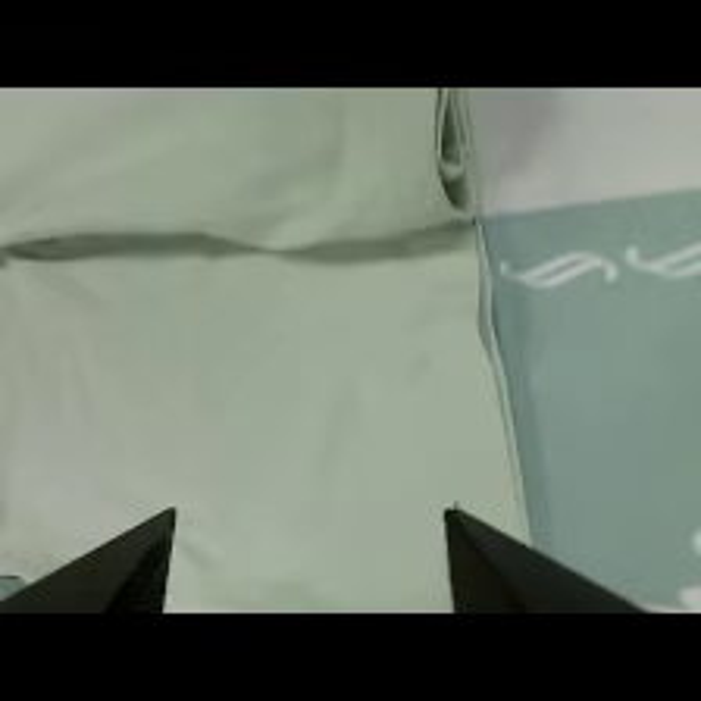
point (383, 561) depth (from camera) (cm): 30
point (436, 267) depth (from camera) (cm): 24
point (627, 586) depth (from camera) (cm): 25
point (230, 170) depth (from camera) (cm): 26
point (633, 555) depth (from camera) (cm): 24
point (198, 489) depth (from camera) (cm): 35
